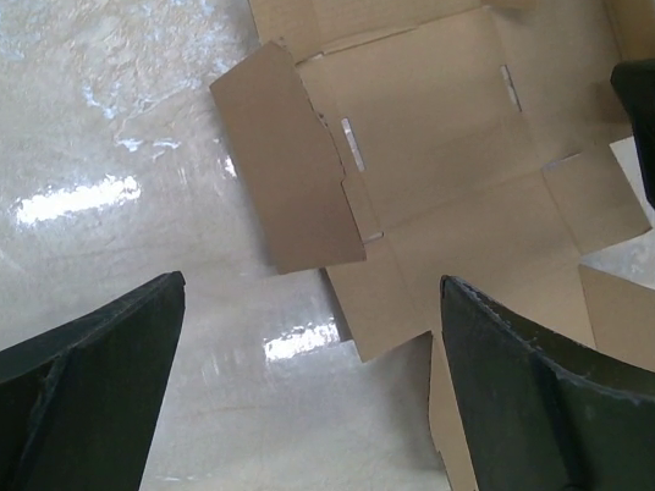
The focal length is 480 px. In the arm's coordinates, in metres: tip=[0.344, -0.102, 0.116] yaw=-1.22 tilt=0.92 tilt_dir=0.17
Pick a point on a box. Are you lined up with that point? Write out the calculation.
Box: pixel (422, 128)
Where the gripper would land if it went straight down: (278, 265)
Gap right in the picture: about 0.083 m
Gap up in the picture: about 0.074 m
Picture right, in the arm's axes = (cos(yaw), sin(yaw)) = (cos(-1.22), sin(-1.22)) = (0.344, -0.939)
Picture up, in the arm's axes = (-sin(yaw), cos(yaw)) = (0.939, 0.344)
Move = gap right * picture right + gap up * picture up = 0.083 * (0.344, -0.939) + 0.074 * (0.939, 0.344) = (0.098, -0.052) m
Goal = tip + move = (0.344, -0.102) + (0.098, -0.052) = (0.442, -0.154) m
Length of the move = sqrt(0.098^2 + (-0.052)^2) = 0.111 m
Lined up (within 0.02 m)? 0.111 >= 0.02, so no
